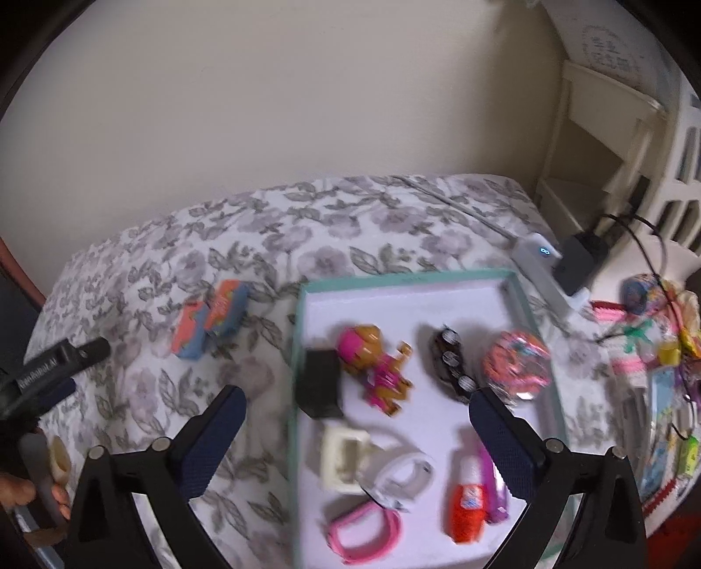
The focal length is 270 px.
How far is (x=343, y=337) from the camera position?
22.6 centimetres

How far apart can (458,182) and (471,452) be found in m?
0.408

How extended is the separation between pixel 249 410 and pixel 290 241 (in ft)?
0.736

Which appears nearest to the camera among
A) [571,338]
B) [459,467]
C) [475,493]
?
[475,493]

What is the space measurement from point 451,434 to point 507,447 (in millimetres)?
147

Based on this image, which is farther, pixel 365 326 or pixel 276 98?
pixel 276 98

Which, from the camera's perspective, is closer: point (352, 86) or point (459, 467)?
point (459, 467)

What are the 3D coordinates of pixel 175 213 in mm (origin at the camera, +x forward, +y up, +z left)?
(452, 201, 382)

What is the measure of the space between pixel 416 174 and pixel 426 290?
0.913 feet

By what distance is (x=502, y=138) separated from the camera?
1.204 feet

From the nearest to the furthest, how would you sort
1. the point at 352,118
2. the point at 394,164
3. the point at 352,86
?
the point at 352,86, the point at 352,118, the point at 394,164

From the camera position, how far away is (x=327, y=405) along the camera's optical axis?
0.625ft

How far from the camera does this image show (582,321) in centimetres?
24.4

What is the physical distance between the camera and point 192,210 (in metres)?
0.443

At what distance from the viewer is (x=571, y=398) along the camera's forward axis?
0.655ft

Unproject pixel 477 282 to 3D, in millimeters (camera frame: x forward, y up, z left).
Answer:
(273, 29, -134)

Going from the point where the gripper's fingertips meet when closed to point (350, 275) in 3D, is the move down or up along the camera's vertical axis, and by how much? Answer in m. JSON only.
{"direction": "up", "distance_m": 0.075}

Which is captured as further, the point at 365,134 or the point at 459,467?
the point at 365,134

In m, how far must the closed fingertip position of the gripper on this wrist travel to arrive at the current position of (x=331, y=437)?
0.082

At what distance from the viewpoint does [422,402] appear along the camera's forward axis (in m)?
0.221

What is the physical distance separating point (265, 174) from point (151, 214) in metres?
0.305

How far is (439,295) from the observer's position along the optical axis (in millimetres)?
281

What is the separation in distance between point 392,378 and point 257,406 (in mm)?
131

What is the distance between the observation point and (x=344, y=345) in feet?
0.730

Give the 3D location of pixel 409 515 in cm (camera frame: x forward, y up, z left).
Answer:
(16.8, -16.7, -4.4)

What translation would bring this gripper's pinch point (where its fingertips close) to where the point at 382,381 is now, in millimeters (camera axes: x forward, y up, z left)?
(81, -22, -20)

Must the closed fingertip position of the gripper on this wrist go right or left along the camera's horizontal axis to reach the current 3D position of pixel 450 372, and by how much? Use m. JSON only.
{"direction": "right", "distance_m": 0.076}
